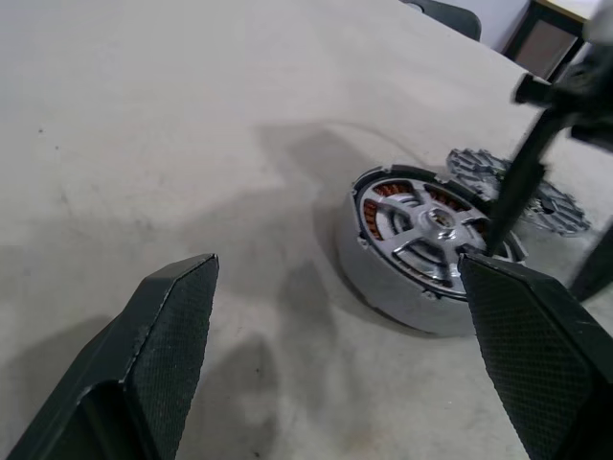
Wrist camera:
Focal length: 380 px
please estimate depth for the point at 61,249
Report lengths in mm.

148 mm

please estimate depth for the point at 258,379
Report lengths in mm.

132 mm

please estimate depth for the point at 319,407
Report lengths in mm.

131 mm

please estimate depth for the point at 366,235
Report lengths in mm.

162 mm

